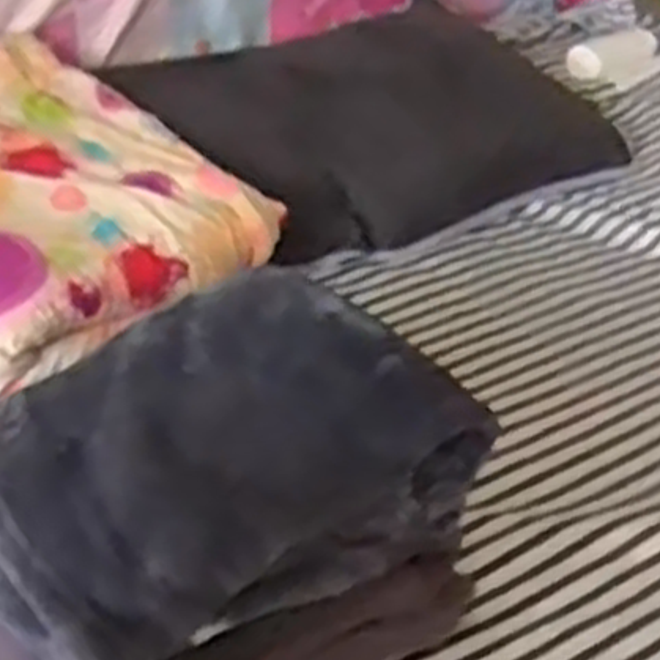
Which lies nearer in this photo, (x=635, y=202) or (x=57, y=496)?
(x=57, y=496)

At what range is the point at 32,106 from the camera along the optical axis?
4.032 feet

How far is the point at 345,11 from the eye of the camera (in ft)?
5.33

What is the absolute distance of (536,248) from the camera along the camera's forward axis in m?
1.36

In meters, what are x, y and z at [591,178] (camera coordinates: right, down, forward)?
(0.302, -0.176, 1.441)

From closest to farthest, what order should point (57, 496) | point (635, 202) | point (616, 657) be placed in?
point (57, 496) < point (616, 657) < point (635, 202)

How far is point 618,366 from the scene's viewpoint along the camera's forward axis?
121.1cm

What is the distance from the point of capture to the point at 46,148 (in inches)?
44.02

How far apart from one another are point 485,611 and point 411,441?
0.630 feet

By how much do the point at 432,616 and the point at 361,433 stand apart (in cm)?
16.8

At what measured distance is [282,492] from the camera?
70.9cm

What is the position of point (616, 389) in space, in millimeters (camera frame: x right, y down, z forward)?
(268, 56, 1177)

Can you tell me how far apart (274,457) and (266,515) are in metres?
0.04

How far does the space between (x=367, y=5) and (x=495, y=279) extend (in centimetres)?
53.4

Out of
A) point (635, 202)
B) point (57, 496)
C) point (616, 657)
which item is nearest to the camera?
point (57, 496)

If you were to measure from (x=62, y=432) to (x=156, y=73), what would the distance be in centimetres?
72.2

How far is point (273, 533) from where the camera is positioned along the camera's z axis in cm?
69.4

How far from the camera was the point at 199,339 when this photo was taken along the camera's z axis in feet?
2.61

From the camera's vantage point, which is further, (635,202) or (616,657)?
(635,202)

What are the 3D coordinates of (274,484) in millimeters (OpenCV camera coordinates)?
(-33, 90, 709)

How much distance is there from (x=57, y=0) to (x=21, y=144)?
0.974 feet

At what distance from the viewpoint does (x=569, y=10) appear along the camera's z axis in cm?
182.7

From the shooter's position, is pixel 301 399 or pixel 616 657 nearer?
pixel 301 399
